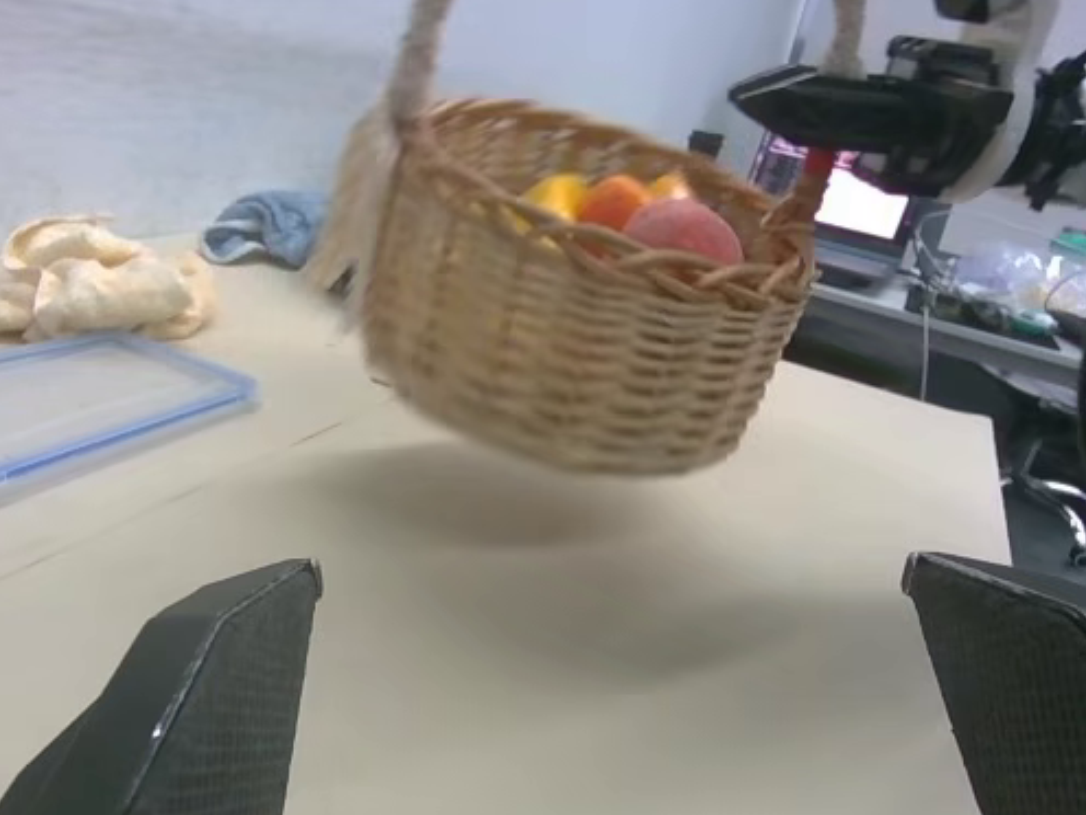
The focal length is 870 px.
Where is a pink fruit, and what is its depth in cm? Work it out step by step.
Location: (688, 231)
Opposite edges: (638, 213), (739, 241)
Span in the image = sqrt((739 - 638)**2 + (241 - 213)**2) = 105 px
True span ~ 4.6 cm
Depth = focal length * true span / span in the image = 870 * 4.6 / 105 = 38.1 cm
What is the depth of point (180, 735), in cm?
6.4
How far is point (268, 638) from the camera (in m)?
0.085
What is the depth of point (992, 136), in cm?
33.6
